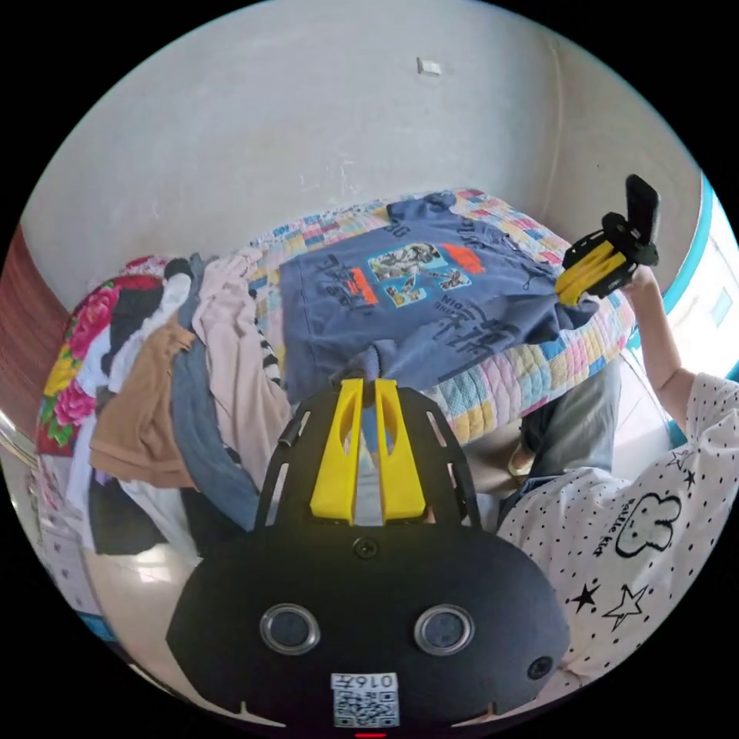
the point at (403,246) depth estimate:
47.7 cm
lens-to-point at (237,476) distance:
23.8 cm
line length the point at (312,478) to the point at (296,211):
91.2 cm
measured depth of the point at (312,478):
6.9 cm
deeper of the point at (185,366) and the point at (395,533):
the point at (185,366)
distance from camera to the point at (296,211):
64.5 cm
the point at (332,234) z distance from camera:
60.5 cm
